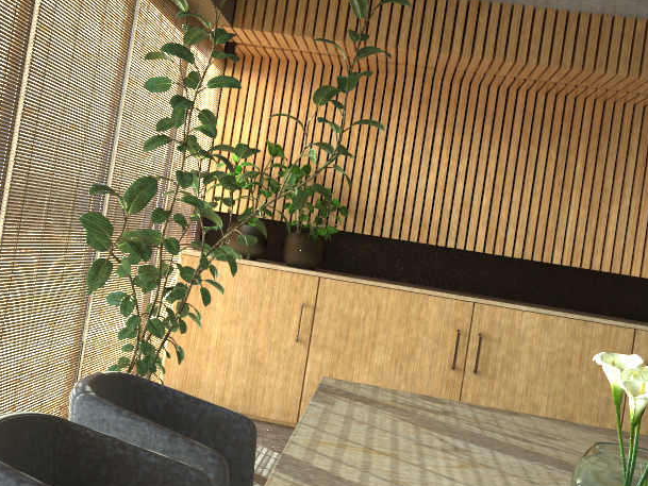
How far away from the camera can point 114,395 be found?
3562mm

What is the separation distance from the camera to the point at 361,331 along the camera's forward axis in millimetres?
7689

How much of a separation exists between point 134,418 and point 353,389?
133 centimetres

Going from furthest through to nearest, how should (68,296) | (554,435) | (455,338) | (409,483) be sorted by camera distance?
(455,338), (68,296), (554,435), (409,483)

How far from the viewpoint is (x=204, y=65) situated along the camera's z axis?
7.61 metres

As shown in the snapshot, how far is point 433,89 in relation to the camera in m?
8.25

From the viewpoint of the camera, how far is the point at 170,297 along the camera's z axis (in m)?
6.45

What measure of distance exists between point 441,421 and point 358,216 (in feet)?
15.0

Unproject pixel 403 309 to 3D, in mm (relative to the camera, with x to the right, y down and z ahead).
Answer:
(631, 532, 7663)

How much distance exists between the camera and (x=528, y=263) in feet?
27.5

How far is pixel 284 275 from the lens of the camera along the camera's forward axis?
7.73 meters

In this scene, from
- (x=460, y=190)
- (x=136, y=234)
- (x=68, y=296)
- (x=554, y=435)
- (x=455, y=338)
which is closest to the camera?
(x=554, y=435)

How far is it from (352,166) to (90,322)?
3315mm

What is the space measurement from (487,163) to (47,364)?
15.3 ft

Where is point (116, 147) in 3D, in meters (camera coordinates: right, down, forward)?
(-1.26, -0.58, 5.62)

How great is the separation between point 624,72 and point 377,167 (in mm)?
2205

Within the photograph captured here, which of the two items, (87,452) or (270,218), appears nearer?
(87,452)

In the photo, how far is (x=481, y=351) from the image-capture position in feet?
25.0

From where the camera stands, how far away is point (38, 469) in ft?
9.00

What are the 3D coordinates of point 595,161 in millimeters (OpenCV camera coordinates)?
(2329, -713, 8347)

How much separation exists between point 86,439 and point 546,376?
5371 mm

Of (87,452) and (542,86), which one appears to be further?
(542,86)

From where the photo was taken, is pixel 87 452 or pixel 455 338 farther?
pixel 455 338
